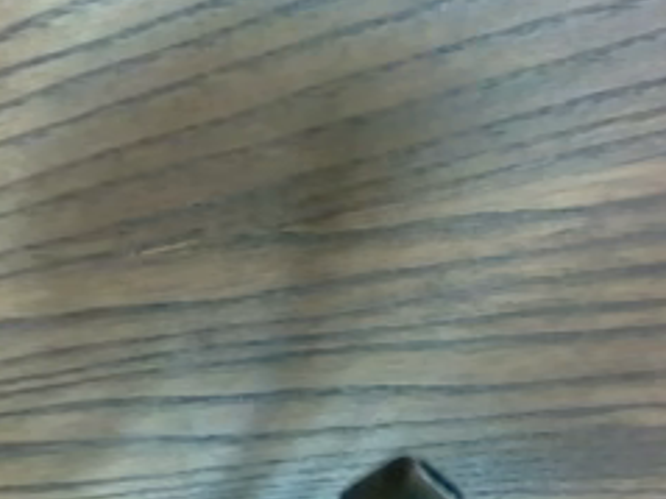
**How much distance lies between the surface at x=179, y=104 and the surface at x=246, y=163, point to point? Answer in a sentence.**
That's roughly 1.8 cm.

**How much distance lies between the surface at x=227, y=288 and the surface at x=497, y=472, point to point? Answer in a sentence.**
That's roughly 7.0 cm.

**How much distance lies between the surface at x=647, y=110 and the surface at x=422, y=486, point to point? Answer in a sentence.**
That's roughly 8.9 cm.

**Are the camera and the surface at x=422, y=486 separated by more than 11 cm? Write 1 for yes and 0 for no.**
1

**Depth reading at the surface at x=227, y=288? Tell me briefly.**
19.6 cm.

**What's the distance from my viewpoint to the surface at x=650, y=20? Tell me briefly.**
Roughly 18.7 cm.

